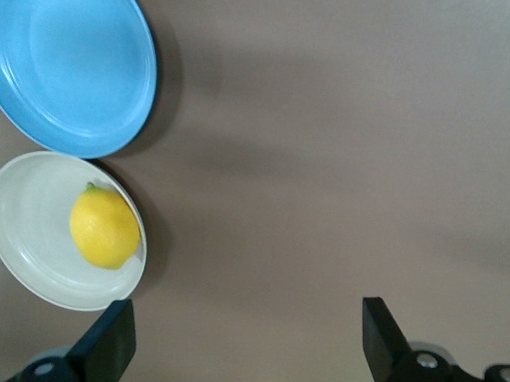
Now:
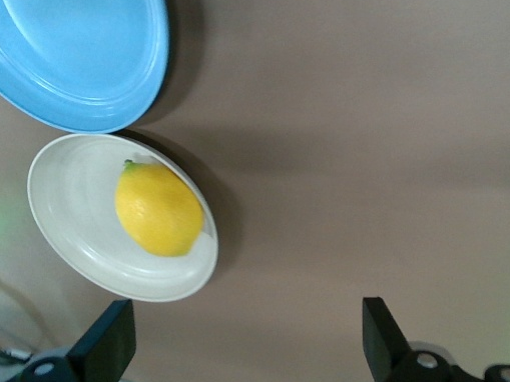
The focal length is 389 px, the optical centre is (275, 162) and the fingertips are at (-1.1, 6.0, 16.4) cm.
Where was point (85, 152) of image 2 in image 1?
[53, 167]
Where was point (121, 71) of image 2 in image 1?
[108, 113]
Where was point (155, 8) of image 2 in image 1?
[149, 73]
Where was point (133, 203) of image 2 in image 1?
[87, 217]
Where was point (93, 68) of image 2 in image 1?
[85, 106]
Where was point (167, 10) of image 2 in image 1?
[156, 73]
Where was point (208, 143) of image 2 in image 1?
[160, 184]
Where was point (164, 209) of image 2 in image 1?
[110, 227]
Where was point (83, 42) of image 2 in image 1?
[84, 85]
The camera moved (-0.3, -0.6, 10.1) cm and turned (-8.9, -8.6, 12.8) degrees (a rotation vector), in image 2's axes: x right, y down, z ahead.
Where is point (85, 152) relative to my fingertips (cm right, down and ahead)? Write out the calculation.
Same point in image 1: (53, 167)
Lens distortion: small
Corrected for the turn = (53, 167) rotated by (8.9, 8.6, -12.8) degrees = (124, 148)
Parallax in x = 124 - 85 = 39 px
Pixels from centre = 124 - 275 = -151 px
Depth = (focal length * move right - pixels from centre * move ahead) / parallax = (389 * (-0.3) - (-151) * 10.1) / 39 = (-116.7 - (-1525.1)) / 39 = 1408.4 / 39 = 36.1 cm
Right of the camera = (x - centre x) * depth / focal length = (85 - 275) * 36.1 / 389 = -17.6 cm
Down from the camera = (y - centre y) * depth / focal length = (152 - 162) * 36.1 / 389 = -0.9 cm
Offset = (right, down, depth) - fingertips = (-17.6, -0.9, 36.1) - (-1.1, 6.0, 16.4) = (-16.5, -6.9, 19.7) cm
Would the fingertips close on that exact spot? no
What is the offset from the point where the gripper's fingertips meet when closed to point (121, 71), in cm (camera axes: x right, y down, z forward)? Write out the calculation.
Same point in image 1: (108, 113)
Lens distortion: small
Corrected for the turn = (108, 113) rotated by (8.9, 8.6, -12.8) degrees = (157, 86)
Parallax in x = 157 - 121 = 36 px
Pixels from centre = 157 - 275 = -118 px
Depth = (focal length * move right - pixels from centre * move ahead) / parallax = (389 * (-0.3) - (-118) * 10.1) / 36 = (-116.7 - (-1191.8)) / 36 = 1075.1 / 36 = 29.9 cm
Right of the camera = (x - centre x) * depth / focal length = (121 - 275) * 29.9 / 389 = -11.8 cm
Down from the camera = (y - centre y) * depth / focal length = (71 - 162) * 29.9 / 389 = -7.0 cm
Offset = (right, down, depth) - fingertips = (-11.8, -7.0, 29.9) - (-1.1, 6.0, 16.4) = (-10.7, -13.0, 13.5) cm
Would the fingertips close on that exact spot? no
